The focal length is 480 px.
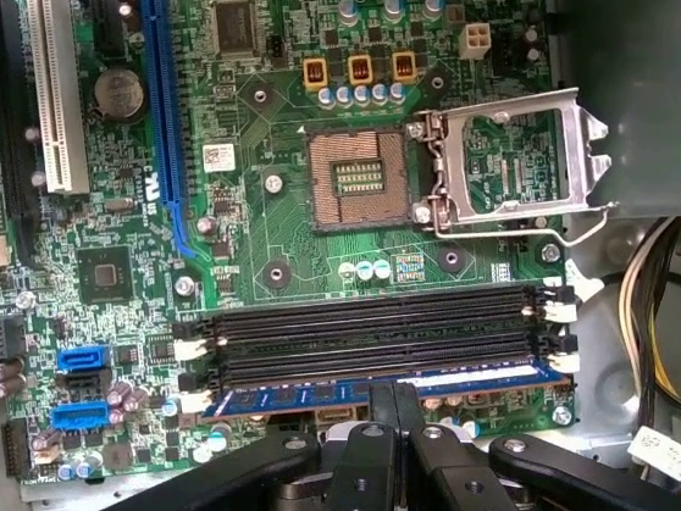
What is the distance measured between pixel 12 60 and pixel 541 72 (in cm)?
21.8

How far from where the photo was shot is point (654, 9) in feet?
0.48

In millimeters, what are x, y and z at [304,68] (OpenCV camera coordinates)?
(-14, -76, 194)

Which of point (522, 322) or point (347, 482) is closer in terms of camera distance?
point (347, 482)

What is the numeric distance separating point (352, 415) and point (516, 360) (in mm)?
73

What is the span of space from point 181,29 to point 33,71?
0.204ft

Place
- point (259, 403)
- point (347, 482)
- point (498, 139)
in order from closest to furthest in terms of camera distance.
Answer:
point (347, 482), point (259, 403), point (498, 139)

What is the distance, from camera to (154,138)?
19.7cm

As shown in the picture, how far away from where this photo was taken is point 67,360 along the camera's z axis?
0.668 feet

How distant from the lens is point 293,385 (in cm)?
19.8

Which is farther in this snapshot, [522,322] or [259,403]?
[522,322]

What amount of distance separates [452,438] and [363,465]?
1.05 inches

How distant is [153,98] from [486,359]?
17.4 cm

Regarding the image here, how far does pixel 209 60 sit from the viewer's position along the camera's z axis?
0.663 feet

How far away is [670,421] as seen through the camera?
21.3 centimetres

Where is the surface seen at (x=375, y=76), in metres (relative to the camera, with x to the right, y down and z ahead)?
(0.015, -0.076, 0.202)

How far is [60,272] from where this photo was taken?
207mm

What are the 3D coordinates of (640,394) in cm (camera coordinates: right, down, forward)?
(13.6, 6.3, 21.2)

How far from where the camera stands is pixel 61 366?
201 millimetres

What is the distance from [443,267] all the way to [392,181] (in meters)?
0.04

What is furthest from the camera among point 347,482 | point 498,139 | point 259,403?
point 498,139

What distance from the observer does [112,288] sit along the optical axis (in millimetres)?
207

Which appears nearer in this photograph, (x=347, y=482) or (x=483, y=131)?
(x=347, y=482)
